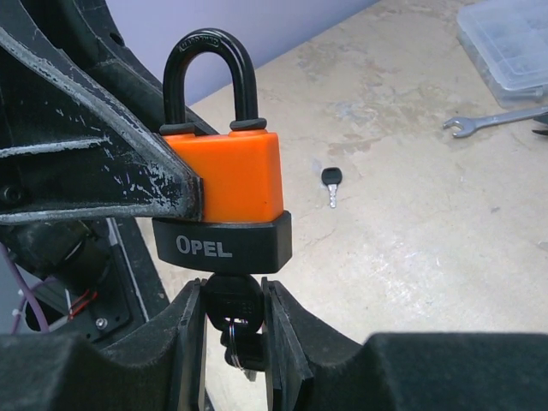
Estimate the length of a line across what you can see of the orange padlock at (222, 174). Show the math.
Actual size: about 7.0 cm
Opposite edges: (222, 31), (222, 271)
Apparent size = 271 - 31 = 240 px
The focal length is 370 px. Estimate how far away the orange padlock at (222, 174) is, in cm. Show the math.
Depth = focal length * actual size / apparent size = 370 * 7.0 / 240 = 10.8 cm
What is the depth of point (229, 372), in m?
0.386
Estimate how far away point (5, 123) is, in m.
0.129
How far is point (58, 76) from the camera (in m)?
0.110
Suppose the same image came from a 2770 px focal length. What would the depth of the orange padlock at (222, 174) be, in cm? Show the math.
Depth = focal length * actual size / apparent size = 2770 * 7.0 / 240 = 80.8 cm
